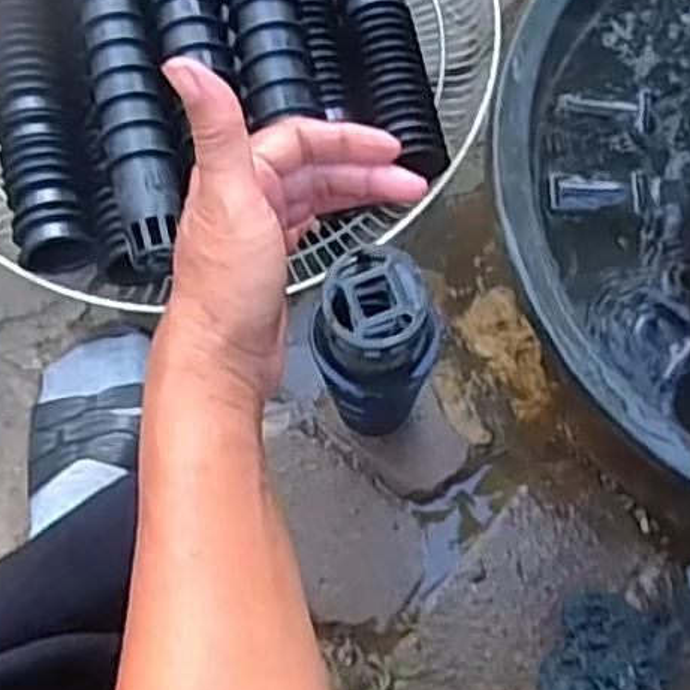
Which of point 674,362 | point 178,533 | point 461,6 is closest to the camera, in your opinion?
point 178,533

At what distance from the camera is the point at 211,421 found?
11.95 inches

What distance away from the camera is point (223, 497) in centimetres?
29.6

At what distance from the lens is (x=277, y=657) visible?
0.936 feet

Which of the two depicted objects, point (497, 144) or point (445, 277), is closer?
point (497, 144)

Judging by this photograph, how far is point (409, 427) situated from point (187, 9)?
0.330 meters

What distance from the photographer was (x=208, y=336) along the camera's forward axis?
1.004ft

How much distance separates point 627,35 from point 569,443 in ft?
0.920

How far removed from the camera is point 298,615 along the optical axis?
304mm

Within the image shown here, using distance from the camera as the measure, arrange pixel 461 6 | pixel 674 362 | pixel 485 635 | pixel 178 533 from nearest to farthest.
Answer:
1. pixel 178 533
2. pixel 674 362
3. pixel 485 635
4. pixel 461 6

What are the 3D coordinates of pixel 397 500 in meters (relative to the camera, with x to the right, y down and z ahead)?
(0.037, 0.107, 0.630)

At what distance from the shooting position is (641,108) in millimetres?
539

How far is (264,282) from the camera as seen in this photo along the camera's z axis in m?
0.308

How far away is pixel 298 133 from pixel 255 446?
12.3 cm

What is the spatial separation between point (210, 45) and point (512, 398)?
1.069 feet

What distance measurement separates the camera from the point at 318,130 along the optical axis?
0.348 m

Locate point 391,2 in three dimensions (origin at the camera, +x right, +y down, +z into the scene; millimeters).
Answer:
(34, -249, 630)

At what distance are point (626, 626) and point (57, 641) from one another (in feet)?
1.224

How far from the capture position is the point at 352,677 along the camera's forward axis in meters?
0.602

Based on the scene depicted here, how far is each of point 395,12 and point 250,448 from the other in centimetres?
42.7

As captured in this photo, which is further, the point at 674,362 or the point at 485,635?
the point at 485,635

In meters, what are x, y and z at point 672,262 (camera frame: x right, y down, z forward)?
(0.193, -0.049, 0.519)
